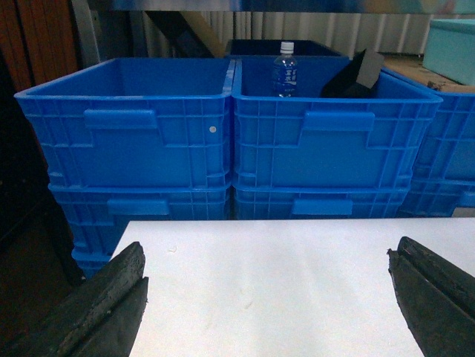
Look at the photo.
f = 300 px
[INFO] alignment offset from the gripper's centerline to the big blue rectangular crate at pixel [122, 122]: left by 0.184 m / down by 0.072 m
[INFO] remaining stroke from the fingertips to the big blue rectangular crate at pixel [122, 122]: 0.347 m
